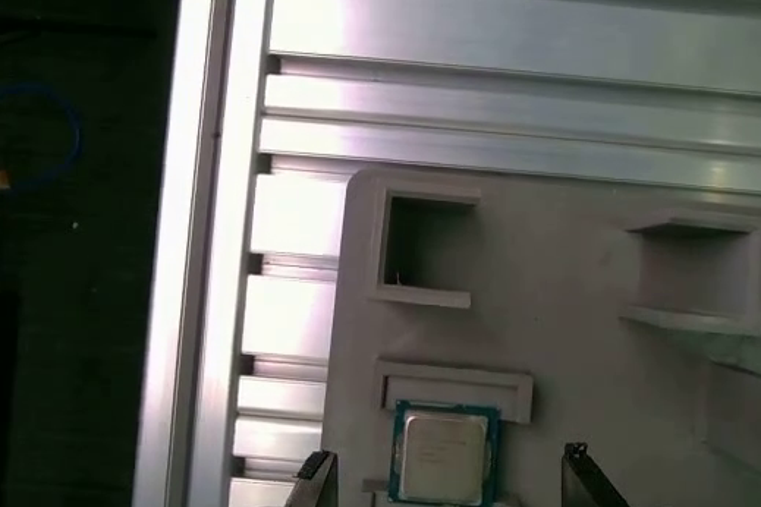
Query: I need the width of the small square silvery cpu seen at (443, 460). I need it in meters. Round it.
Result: Close to 0.04 m.
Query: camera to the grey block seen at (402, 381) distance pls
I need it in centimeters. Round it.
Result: Somewhere near 21 cm.
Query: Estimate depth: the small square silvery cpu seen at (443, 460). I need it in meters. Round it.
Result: Around 0.21 m.
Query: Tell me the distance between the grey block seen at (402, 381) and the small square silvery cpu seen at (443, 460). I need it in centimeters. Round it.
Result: Approximately 3 cm.
